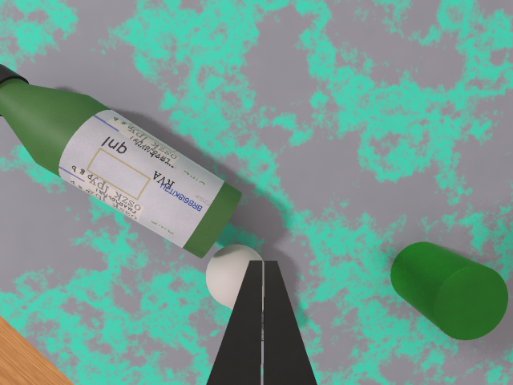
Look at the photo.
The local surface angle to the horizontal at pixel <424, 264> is 90 degrees.
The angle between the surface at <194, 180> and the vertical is 44 degrees.
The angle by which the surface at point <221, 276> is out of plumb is 55 degrees.
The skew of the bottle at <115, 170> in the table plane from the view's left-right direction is 33 degrees.
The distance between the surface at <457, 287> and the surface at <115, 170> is 242 millimetres.
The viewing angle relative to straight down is 9 degrees.
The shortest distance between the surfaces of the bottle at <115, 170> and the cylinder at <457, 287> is 153 millimetres.
